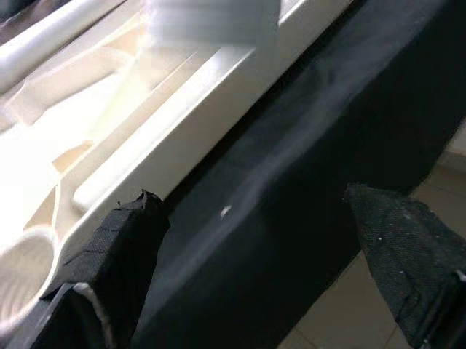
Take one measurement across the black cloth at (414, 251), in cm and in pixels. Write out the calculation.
True span: about 2.4 cm
Opposite edges: (372, 274), (452, 231)
Apparent span = sqrt((452 - 372)^2 + (274 - 231)^2) = 91 px
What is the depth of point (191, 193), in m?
0.162
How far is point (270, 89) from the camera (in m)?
0.187
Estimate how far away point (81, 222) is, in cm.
11.7
